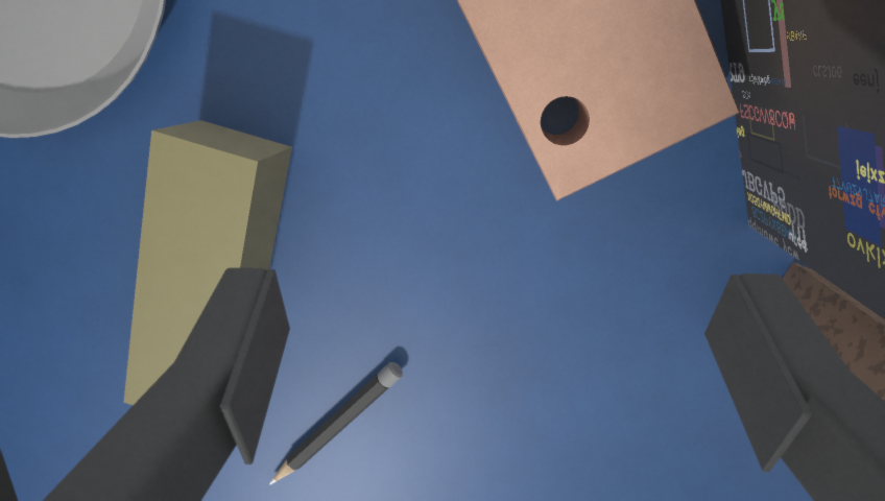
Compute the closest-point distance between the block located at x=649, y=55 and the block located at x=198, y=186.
About 9cm
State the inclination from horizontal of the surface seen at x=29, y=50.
About 0°
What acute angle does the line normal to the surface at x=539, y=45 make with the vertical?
About 0°
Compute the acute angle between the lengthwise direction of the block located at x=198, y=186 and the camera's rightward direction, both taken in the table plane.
About 75°
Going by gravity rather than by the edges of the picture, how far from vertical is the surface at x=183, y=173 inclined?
About 90°
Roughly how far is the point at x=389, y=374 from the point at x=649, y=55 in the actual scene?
About 16cm
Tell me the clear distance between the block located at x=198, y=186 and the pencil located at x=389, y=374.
About 4cm
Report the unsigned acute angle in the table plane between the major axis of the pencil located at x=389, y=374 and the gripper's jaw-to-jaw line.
About 47°
